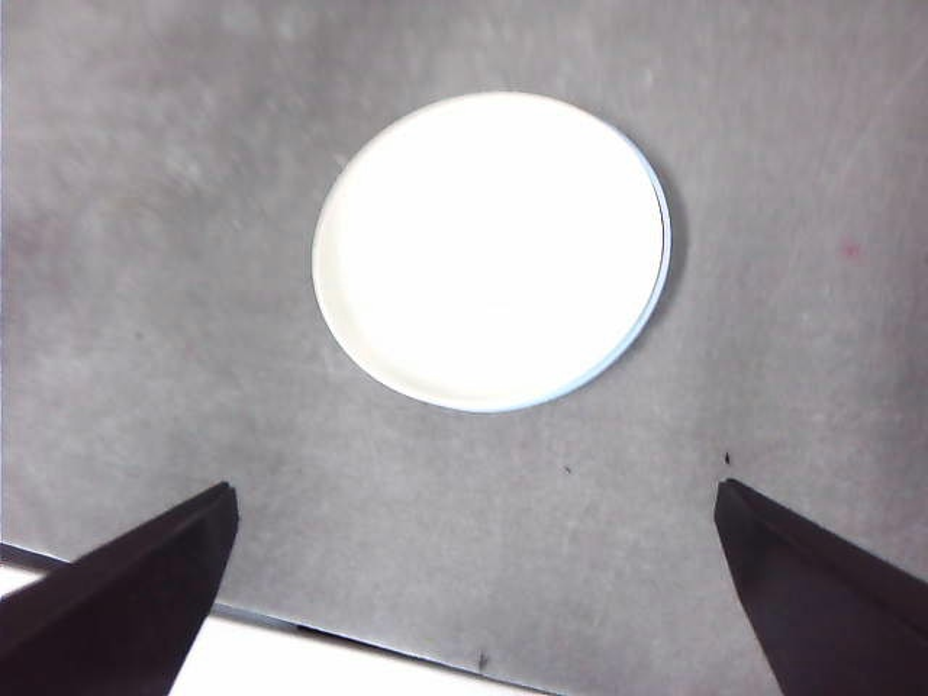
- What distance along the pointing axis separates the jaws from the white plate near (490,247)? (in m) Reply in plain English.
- Along the tool axis, the white plate near (490,247) sits beyond the tool tip by 0.302 m.
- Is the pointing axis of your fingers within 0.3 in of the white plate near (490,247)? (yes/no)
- No
